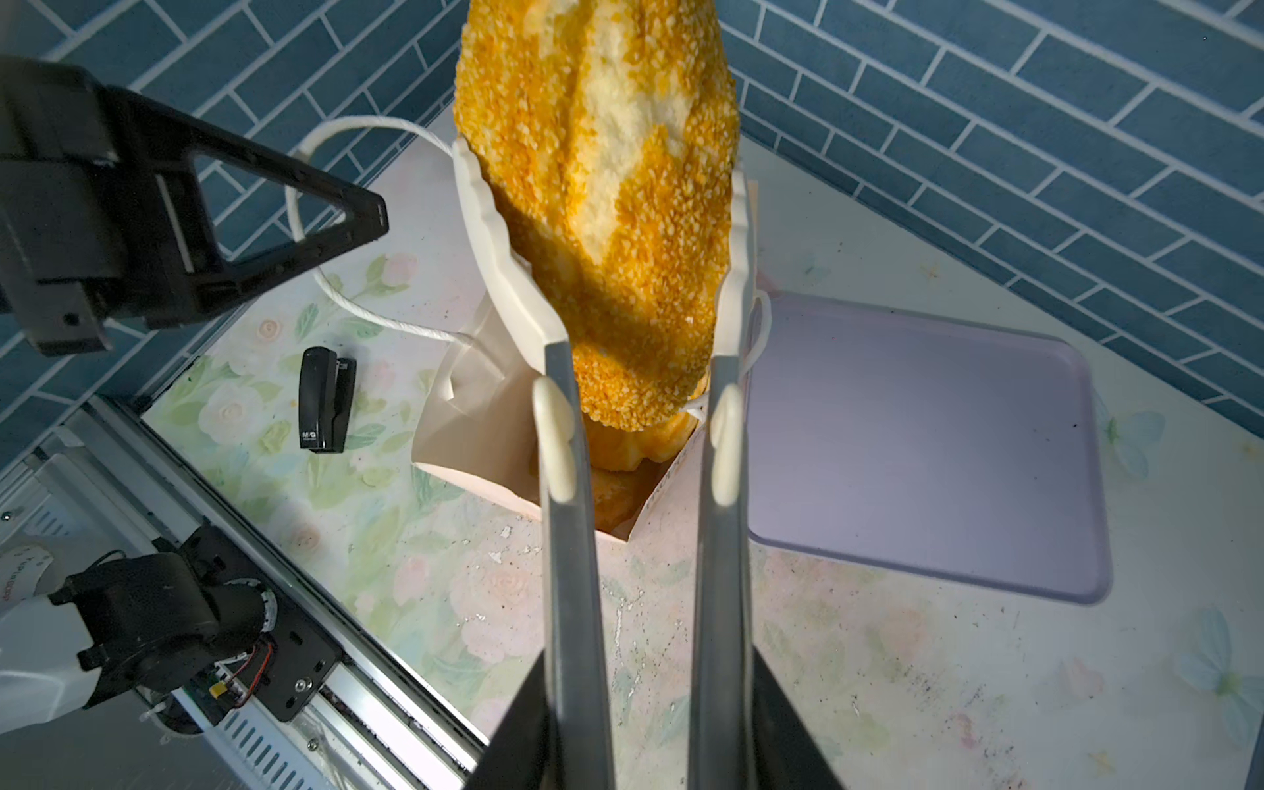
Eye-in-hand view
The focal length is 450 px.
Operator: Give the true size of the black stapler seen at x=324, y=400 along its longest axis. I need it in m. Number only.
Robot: 0.103
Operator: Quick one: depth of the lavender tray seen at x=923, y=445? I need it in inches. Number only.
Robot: 19.2
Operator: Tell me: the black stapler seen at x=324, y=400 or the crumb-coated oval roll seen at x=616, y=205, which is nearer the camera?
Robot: crumb-coated oval roll
